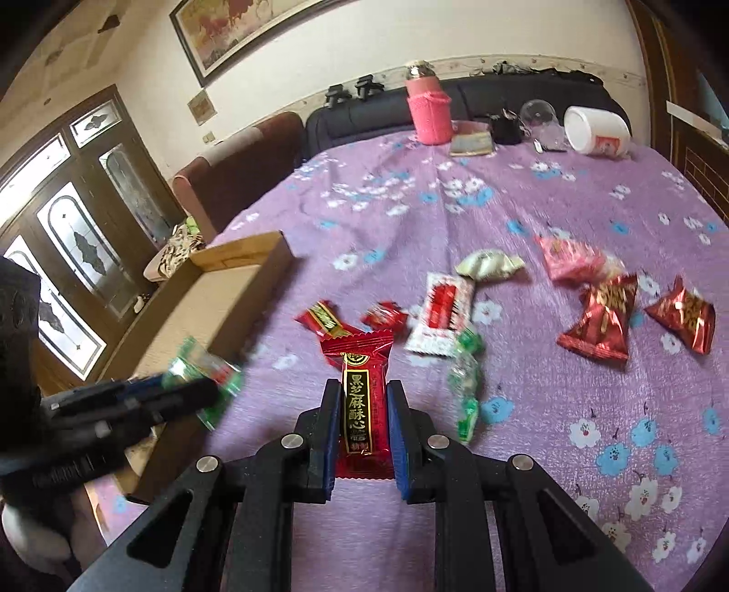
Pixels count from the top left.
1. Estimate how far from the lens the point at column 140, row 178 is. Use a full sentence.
The point at column 140, row 178 appears at a camera distance of 215.9 cm.
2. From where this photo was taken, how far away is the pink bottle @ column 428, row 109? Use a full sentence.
In camera coordinates, the pink bottle @ column 428, row 109 has a depth of 42.0 cm.
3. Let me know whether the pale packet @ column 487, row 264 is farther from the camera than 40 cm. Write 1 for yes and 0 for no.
0
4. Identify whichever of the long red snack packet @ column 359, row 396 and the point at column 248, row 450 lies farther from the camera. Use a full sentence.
Measured from the camera, the farther of the long red snack packet @ column 359, row 396 and the point at column 248, row 450 is the point at column 248, row 450.
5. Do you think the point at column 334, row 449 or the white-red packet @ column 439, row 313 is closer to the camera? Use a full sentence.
Between the point at column 334, row 449 and the white-red packet @ column 439, row 313, the lens is nearest to the point at column 334, row 449.
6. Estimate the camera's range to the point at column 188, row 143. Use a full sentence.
The depth at the point at column 188, row 143 is 203.7 cm.
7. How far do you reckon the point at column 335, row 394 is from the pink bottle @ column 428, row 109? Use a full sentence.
The straight-line distance between the point at column 335, row 394 and the pink bottle @ column 428, row 109 is 54.6 cm.
